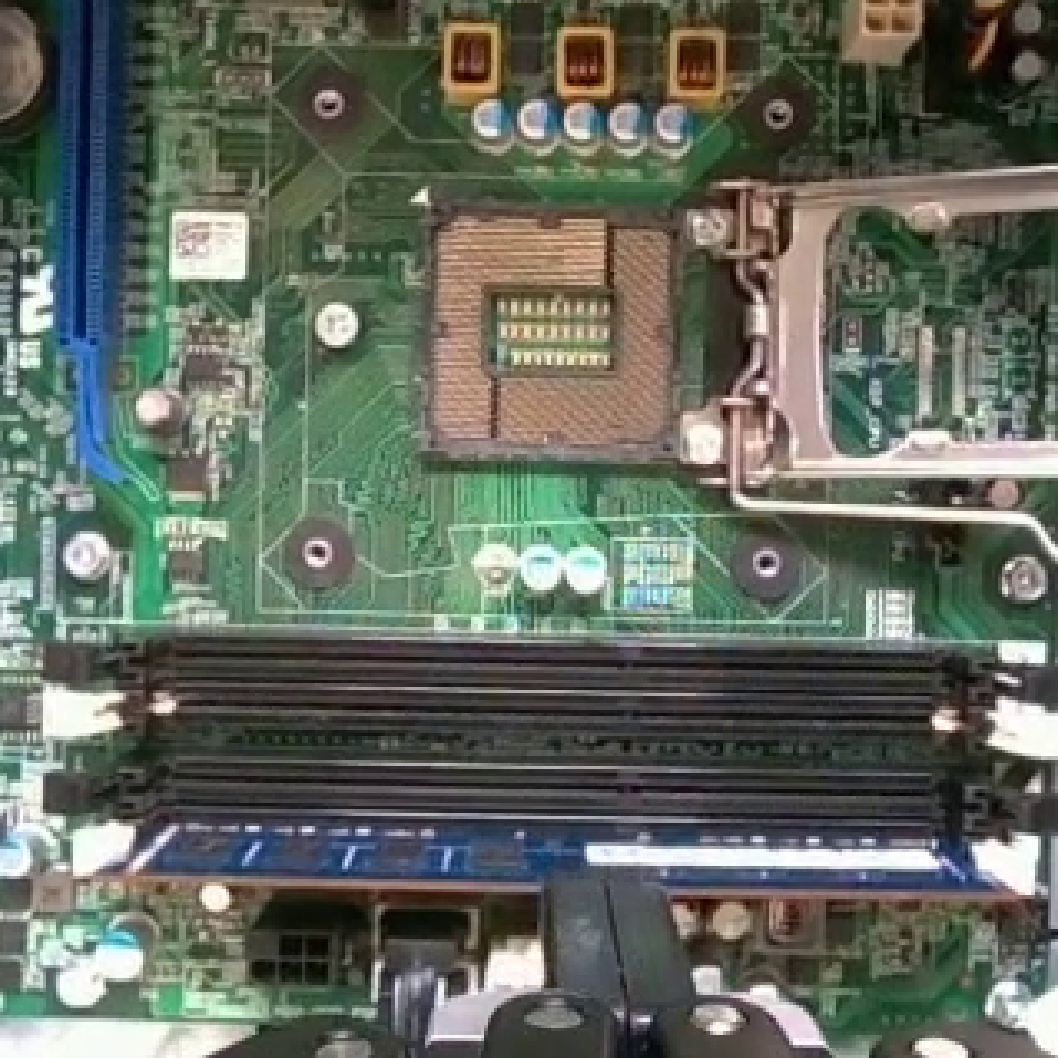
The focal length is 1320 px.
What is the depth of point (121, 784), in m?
0.209
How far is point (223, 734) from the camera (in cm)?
21.8
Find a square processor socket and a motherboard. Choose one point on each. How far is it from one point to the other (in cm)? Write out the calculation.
Square processor socket: pixel (552, 353), depth: about 22.0 cm
Motherboard: pixel (190, 552), depth: about 22.1 cm
Difference across the image: about 6.9 cm
Depth difference = 22.1 - 22.0 = 0.1 cm
Total distance = sqrt(difference across the image^2 + depth difference^2) = sqrt(6.9^2 + 0.1^2) = 6.9 cm
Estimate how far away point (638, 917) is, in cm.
14.8
